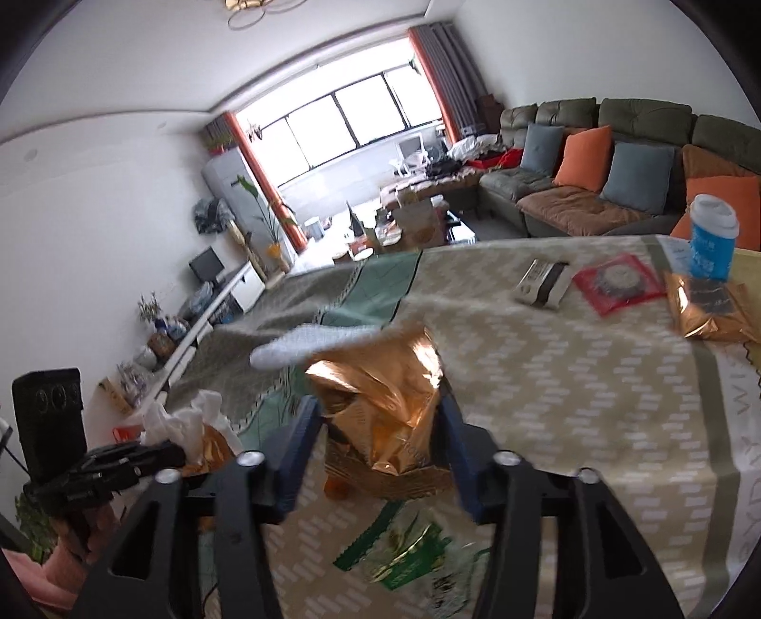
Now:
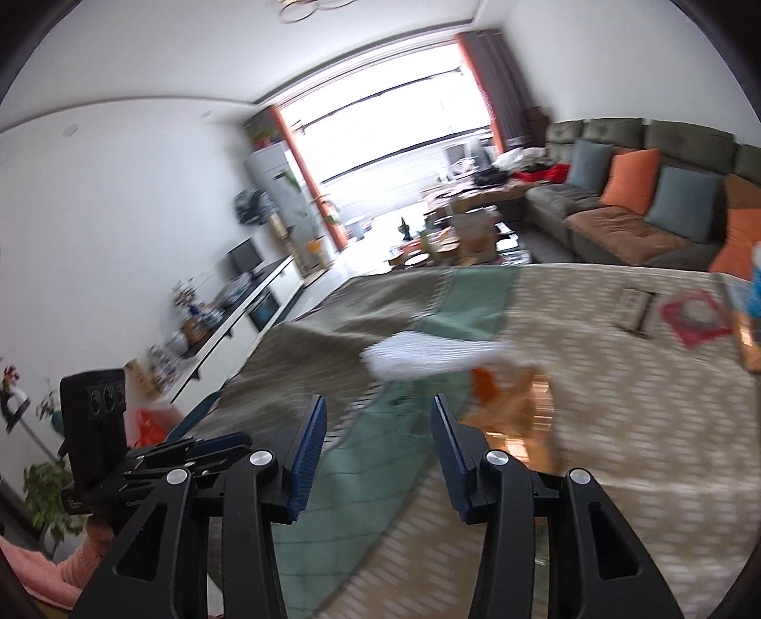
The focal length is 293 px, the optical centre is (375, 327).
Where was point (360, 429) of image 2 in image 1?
[261, 416]
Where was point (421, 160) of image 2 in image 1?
[377, 156]
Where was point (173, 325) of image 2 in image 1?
[141, 340]
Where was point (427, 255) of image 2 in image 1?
[372, 249]
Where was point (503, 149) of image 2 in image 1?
[456, 138]
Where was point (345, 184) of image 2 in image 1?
[302, 186]
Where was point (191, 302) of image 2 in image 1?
[156, 315]
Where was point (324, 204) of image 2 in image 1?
[282, 206]
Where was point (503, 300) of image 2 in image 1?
[405, 286]
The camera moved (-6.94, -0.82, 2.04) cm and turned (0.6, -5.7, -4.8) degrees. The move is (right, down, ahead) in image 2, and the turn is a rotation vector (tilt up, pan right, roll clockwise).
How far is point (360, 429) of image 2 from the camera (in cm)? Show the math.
Same point in image 1: (261, 416)
Lens distortion: too large to triangulate
Depth by eye: about 22.1 cm
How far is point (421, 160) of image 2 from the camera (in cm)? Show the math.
Same point in image 1: (377, 156)
Lens distortion: too large to triangulate
Depth by eye: about 388.5 cm
